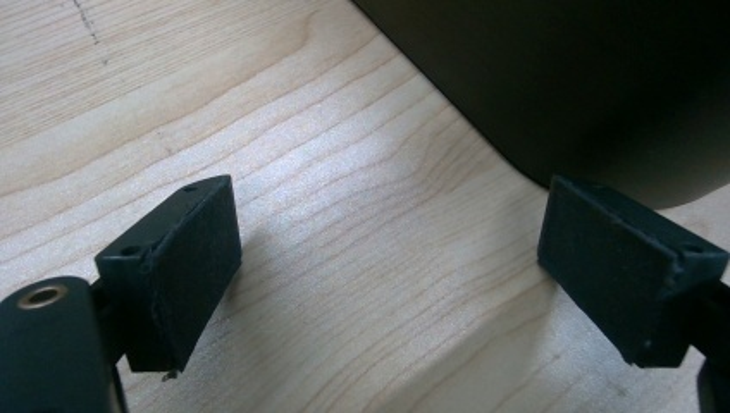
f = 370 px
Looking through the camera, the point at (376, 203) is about 10.6 cm away.
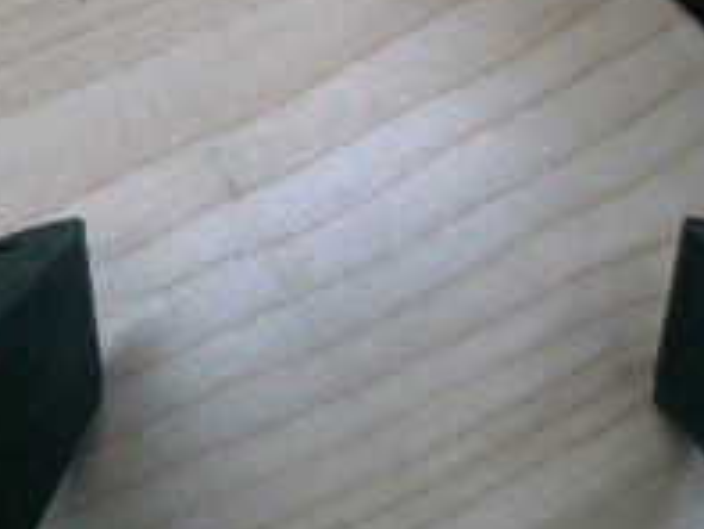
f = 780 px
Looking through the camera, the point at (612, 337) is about 10.6 cm away.
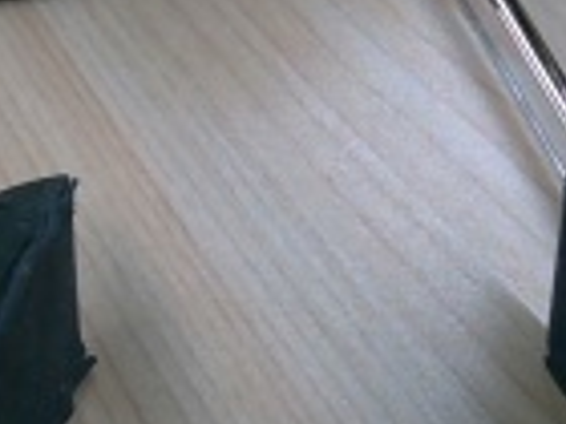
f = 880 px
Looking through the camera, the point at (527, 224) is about 11.6 cm away.
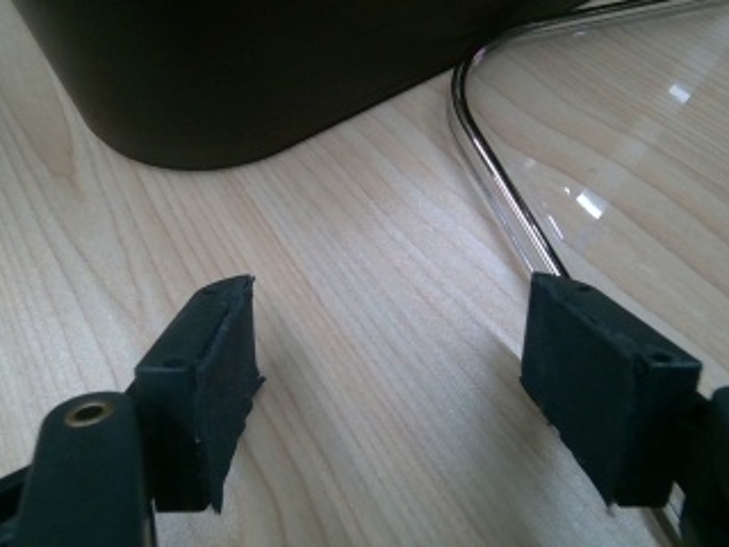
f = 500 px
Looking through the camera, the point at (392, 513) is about 9.2 cm away.
